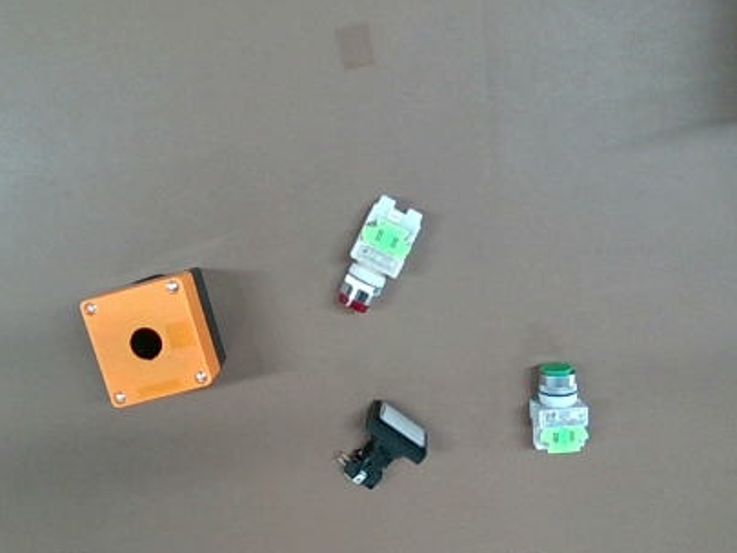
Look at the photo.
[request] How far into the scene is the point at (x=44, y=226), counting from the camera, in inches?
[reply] around 20.3 in
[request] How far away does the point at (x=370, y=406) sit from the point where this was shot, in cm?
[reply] around 54.3 cm
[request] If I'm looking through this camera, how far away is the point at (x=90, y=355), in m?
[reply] around 0.530 m
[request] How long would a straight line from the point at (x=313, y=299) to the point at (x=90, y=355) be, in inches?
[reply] around 7.0 in
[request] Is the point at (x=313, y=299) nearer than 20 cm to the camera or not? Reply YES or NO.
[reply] NO
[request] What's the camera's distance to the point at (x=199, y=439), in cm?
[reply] around 54.2 cm
